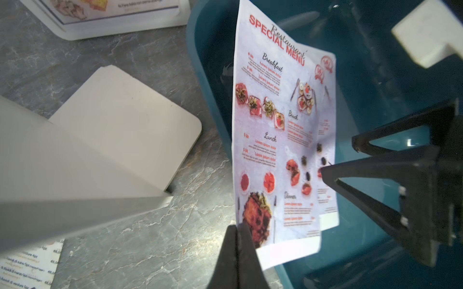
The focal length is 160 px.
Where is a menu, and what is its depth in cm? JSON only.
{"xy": [283, 121], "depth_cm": 17.0}
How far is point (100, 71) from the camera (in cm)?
20.2
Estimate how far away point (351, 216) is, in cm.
21.7
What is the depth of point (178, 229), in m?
0.21
